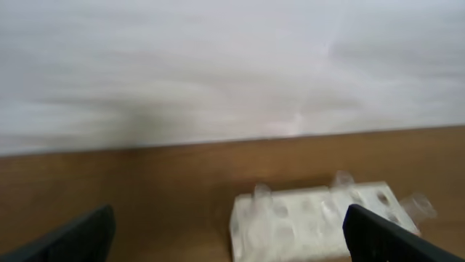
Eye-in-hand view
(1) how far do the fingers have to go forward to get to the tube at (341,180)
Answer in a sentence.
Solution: In the pointing direction, the distance still to close between the jaws and the tube at (341,180) is 23.1 centimetres.
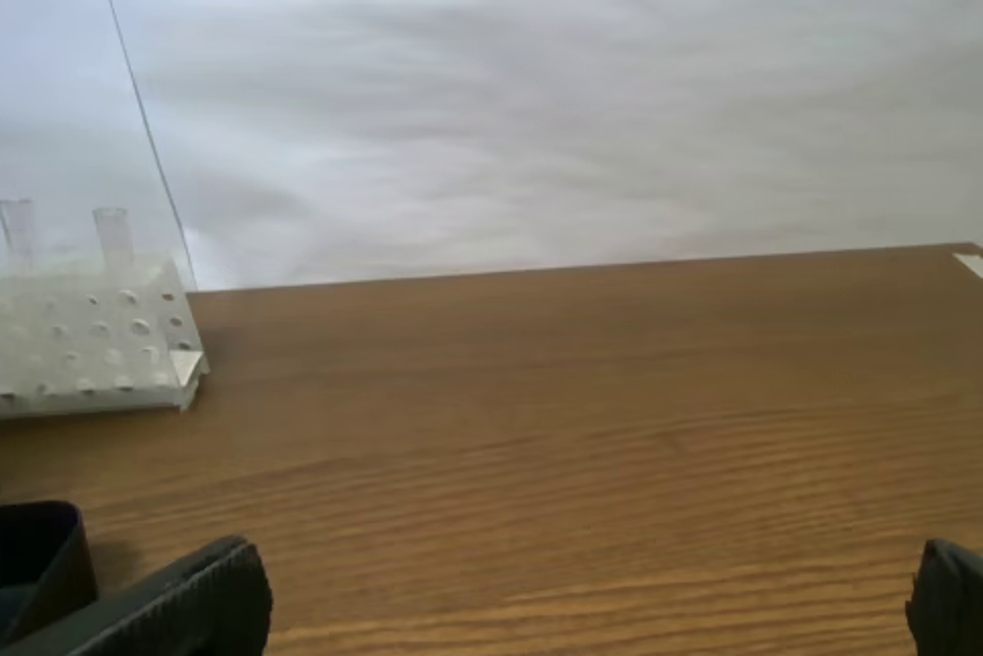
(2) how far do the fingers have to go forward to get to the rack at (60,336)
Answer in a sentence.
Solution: In the pointing direction, the distance still to close between the jaws and the rack at (60,336) is 25.7 centimetres.
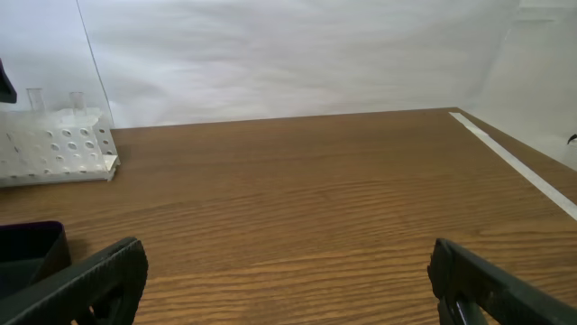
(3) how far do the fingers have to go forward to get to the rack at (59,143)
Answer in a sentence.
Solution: In the pointing direction, the distance still to close between the jaws and the rack at (59,143) is 25.9 centimetres.
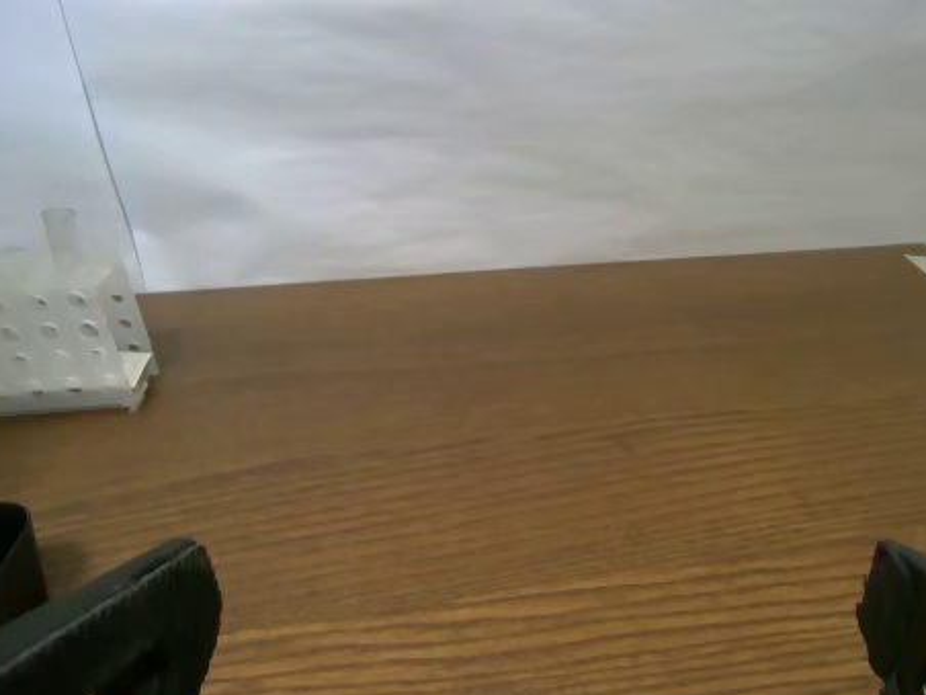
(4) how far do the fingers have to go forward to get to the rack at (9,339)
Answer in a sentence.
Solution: In the pointing direction, the distance still to close between the jaws and the rack at (9,339) is 25.7 centimetres.
